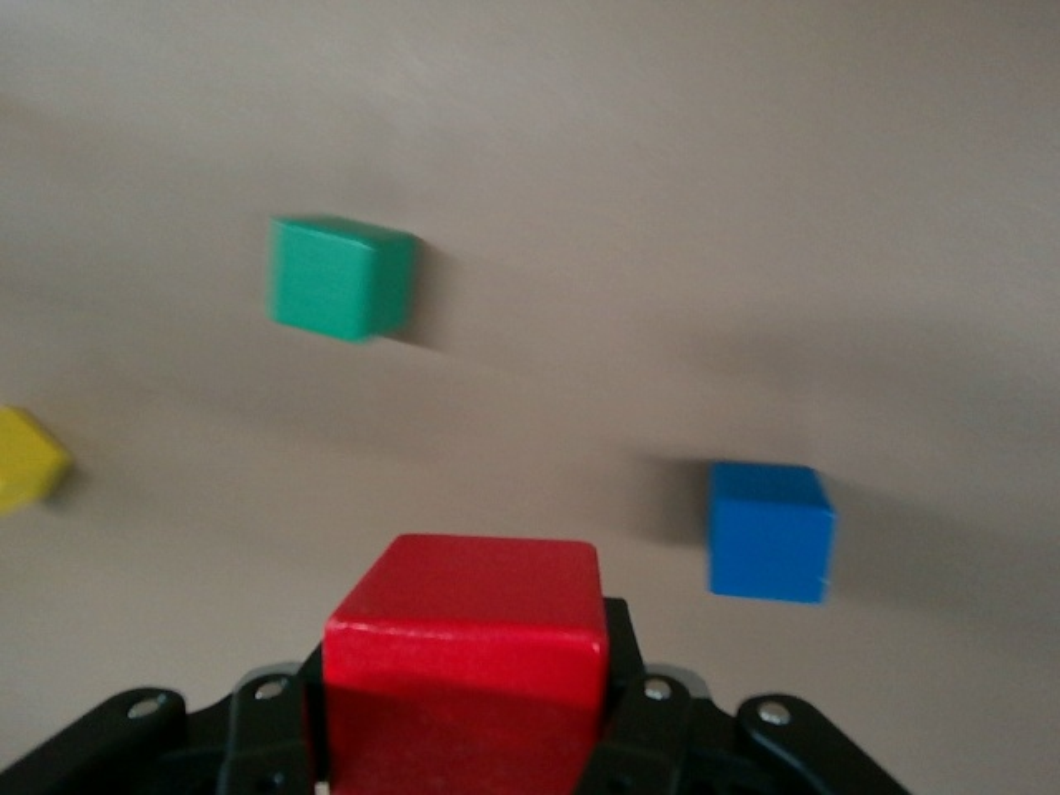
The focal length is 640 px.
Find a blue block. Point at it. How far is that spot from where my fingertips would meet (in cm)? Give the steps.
Where the fingertips would meet: at (492, 633), depth ≈ 16.4 cm
Blue block: at (770, 530), depth ≈ 28.8 cm
Ahead = object depth - fingertip depth = 28.8 - 16.4 = 12.4 cm
Right of the fingertips ≈ 11.7 cm
Down from the fingertips ≈ -0.1 cm
Straight-line distance = √(ahead² + right² + down²) = √(12.4² + 11.7² + (-0.1)²) = 17.0 cm
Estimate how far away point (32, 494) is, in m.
0.409
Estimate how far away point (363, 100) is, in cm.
31.9
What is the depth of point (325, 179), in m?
0.335
